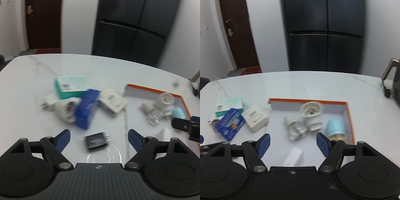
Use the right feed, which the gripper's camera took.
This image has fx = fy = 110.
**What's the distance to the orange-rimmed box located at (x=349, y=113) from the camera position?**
approx. 274 mm

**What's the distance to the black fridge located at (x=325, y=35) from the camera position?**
approx. 1039 mm

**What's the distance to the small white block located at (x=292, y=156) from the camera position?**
approx. 209 mm

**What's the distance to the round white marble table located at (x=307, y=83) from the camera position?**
approx. 468 mm

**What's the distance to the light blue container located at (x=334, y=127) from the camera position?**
approx. 250 mm

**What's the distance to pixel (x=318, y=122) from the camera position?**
approx. 274 mm

